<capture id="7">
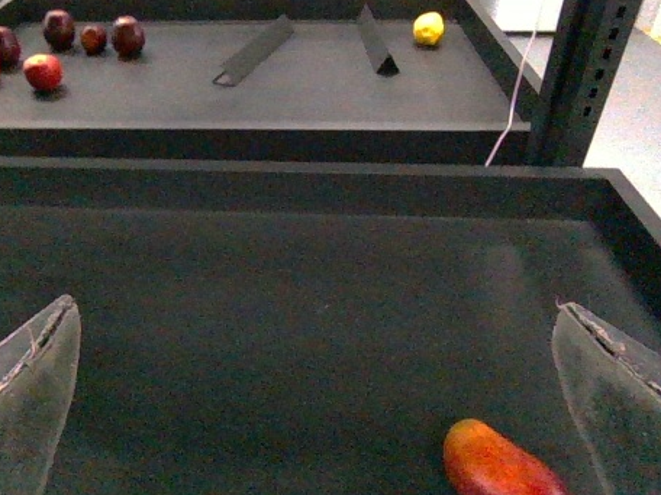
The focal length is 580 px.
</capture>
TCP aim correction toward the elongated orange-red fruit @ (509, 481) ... Right 7 in; down 14 in
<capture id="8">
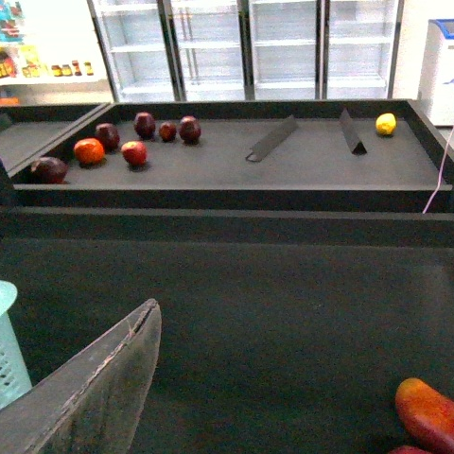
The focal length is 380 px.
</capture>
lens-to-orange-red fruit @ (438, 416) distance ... 18 in
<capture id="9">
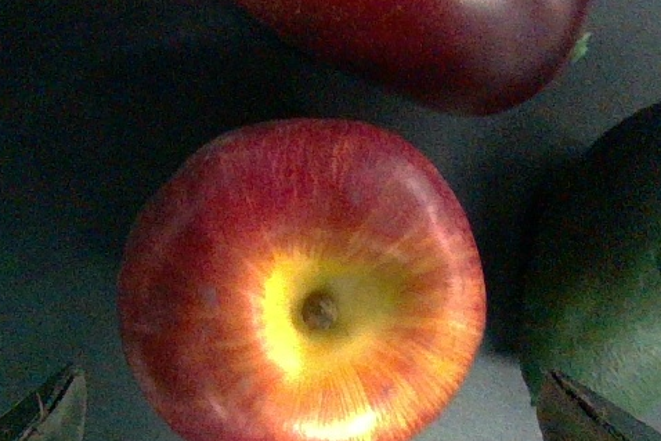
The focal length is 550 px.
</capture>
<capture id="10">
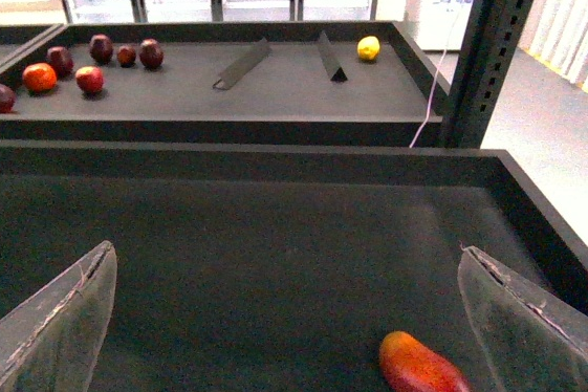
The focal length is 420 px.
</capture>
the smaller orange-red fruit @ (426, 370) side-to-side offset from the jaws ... Right 7 in
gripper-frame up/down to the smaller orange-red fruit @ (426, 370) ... Down 14 in
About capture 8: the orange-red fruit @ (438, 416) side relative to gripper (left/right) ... Right
